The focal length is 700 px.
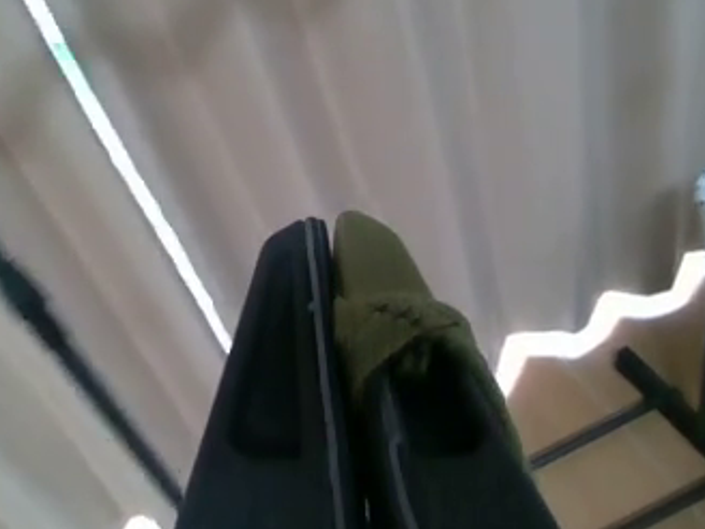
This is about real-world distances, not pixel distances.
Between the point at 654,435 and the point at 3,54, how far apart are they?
110.0cm

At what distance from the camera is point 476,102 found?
0.988 metres

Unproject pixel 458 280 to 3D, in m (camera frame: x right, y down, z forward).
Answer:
(0.162, 0.024, 1.134)

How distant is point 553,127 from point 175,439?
766 mm

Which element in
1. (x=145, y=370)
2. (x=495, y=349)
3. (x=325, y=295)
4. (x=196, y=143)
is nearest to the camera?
(x=325, y=295)

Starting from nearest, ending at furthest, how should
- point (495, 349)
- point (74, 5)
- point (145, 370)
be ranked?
point (74, 5)
point (145, 370)
point (495, 349)

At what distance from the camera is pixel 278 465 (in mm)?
76

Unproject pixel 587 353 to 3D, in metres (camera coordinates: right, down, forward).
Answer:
(0.421, 0.161, 1.332)

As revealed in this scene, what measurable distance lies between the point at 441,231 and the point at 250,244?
283 millimetres

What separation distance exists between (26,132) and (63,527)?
74.4 cm

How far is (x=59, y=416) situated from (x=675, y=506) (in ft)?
3.046

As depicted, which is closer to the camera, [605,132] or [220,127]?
[220,127]

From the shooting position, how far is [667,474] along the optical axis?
1150 mm

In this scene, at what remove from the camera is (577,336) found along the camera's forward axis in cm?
134.2

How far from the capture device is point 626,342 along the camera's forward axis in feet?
4.326

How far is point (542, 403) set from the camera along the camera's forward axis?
4.229ft

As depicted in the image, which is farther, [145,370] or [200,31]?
[145,370]

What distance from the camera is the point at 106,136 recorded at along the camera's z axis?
2.504 ft

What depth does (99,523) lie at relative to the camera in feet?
3.993

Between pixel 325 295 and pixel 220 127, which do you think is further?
pixel 220 127

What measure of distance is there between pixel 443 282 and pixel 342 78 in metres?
0.389

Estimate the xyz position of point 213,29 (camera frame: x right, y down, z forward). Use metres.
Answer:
(-0.153, -0.258, 0.761)

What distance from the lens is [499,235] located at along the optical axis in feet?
3.769
